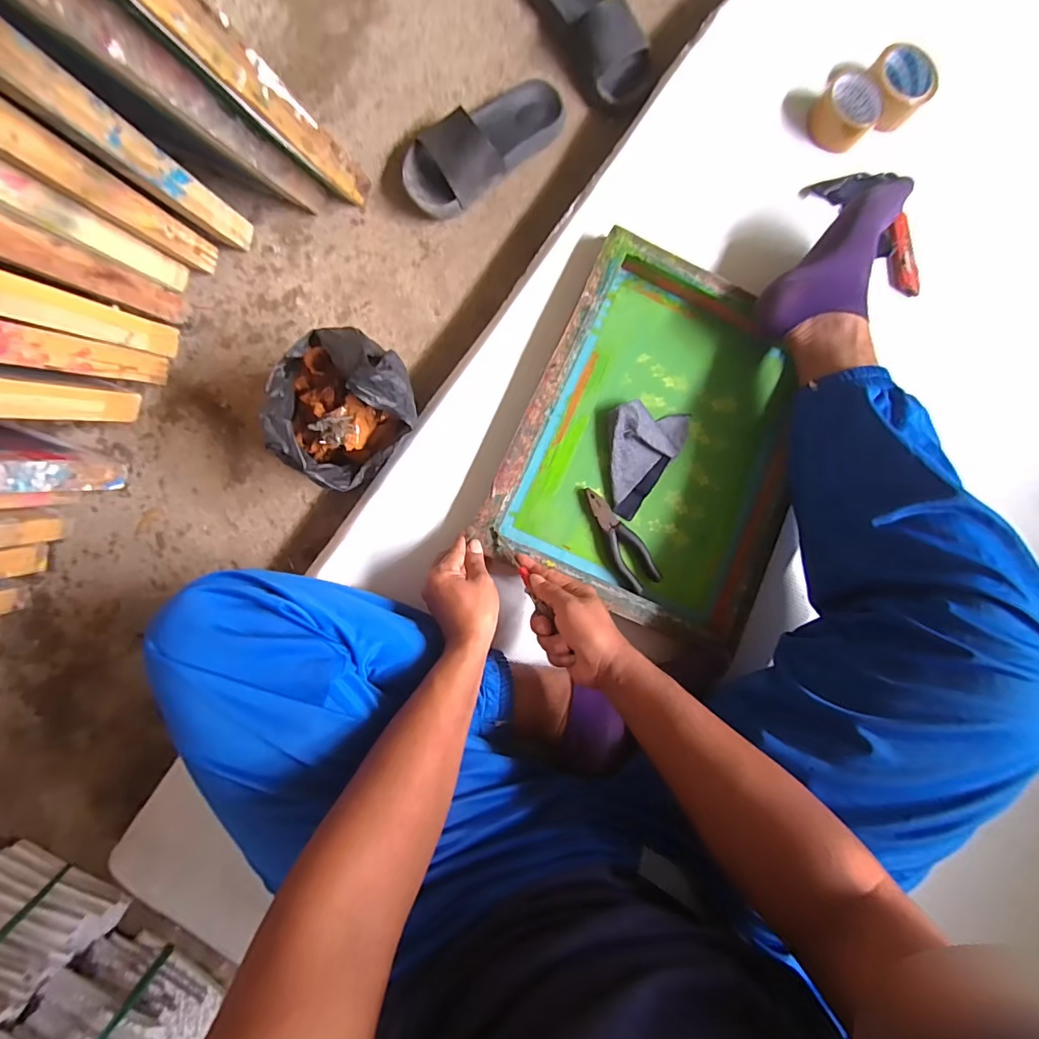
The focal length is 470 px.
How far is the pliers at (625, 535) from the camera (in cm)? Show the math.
Opposite edges: (587, 488), (641, 595)
Physical span parallel to the image plane ≈ 15.5 cm
Apparent span = √((641 - 587)² + (595 - 488)²) = 120 px
Depth = focal length · physical span / apparent span = 470 · 15.5 / 120 = 60.7 cm
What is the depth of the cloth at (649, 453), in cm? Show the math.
Opposite edges: (631, 400), (630, 520)
Physical span parallel to the image plane ≈ 15.8 cm
Apparent span = √((631 - 630)² + (520 - 400)²) = 120 px
Depth = focal length · physical span / apparent span = 470 · 15.8 / 120 = 61.9 cm
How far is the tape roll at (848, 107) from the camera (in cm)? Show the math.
Opposite edges: (812, 142), (875, 82)
Physical span parallel to the image plane ≈ 12.4 cm
Apparent span = √((875 - 812)² + (142 - 82)²) = 87 px
Depth = focal length · physical span / apparent span = 470 · 12.4 / 87 = 67.0 cm
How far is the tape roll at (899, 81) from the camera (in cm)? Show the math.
Opposite edges: (895, 42), (895, 130)
Physical span parallel to the image plane ≈ 12.8 cm
Apparent span = 130 - 42 = 88 px
Depth = focal length · physical span / apparent span = 470 · 12.8 / 88 = 68.4 cm
